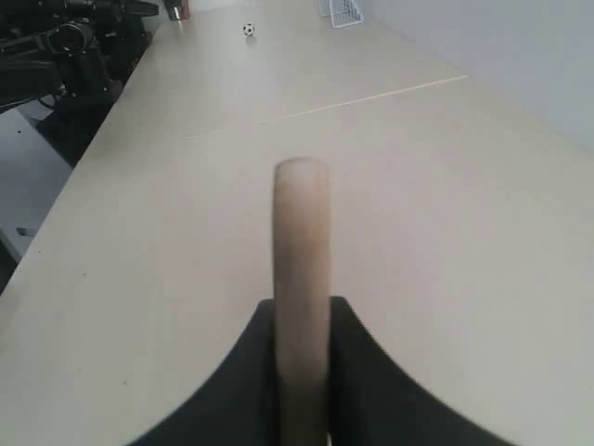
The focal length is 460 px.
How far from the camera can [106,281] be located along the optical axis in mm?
505

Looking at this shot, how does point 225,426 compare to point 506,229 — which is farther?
point 506,229

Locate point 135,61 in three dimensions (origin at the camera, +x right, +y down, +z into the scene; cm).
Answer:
(-49.0, -44.0, 140.9)

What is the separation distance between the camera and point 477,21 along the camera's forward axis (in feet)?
2.395

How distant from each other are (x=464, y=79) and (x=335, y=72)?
0.266 m

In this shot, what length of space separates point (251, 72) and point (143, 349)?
779 mm

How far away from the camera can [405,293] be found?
41.3cm

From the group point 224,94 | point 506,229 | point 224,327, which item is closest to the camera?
point 224,327

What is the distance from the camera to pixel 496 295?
395 mm

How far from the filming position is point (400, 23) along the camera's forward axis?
42.57 inches

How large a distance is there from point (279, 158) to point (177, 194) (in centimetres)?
15.6

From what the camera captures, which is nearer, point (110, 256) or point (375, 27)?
point (110, 256)

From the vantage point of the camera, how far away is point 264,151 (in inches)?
27.63

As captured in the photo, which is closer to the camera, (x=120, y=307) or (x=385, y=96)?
(x=120, y=307)

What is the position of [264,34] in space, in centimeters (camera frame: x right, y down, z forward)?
(-8.9, -49.7, 133.6)

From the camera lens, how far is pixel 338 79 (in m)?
0.911

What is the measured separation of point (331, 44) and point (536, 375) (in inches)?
37.63

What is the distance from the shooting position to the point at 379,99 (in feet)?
2.593

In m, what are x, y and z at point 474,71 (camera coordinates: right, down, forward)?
(0.302, -0.227, 0.776)

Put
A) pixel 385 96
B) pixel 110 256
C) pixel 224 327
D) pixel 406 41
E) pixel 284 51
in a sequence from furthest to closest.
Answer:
pixel 284 51 > pixel 406 41 > pixel 385 96 > pixel 110 256 > pixel 224 327

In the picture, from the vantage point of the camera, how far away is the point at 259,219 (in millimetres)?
550

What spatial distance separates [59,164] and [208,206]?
0.944 metres

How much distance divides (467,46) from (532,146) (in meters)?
0.280
